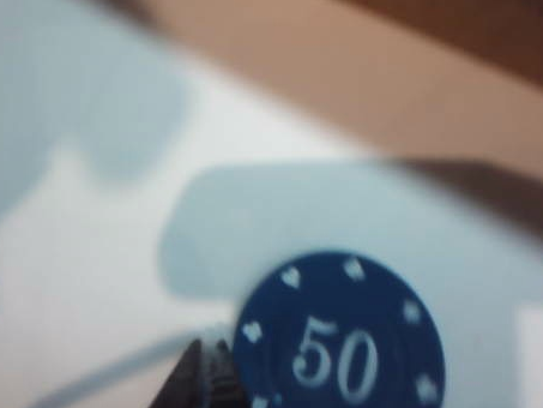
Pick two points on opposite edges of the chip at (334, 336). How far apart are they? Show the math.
Physical size ≈ 3.7 cm
Opposite edges: (235, 336), (438, 336)
Apparent size = 438 - 235 = 203 px
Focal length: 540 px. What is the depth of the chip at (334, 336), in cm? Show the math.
Distance from the camera = focal length · physical size / apparent size = 540 · 3.7 / 203 = 9.8 cm
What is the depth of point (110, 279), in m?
0.113
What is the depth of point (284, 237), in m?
0.109
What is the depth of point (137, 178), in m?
0.119
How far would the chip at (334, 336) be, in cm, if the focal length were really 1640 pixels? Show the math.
Distance from the camera = focal length · physical size / apparent size = 1640 · 3.7 / 203 = 29.9 cm
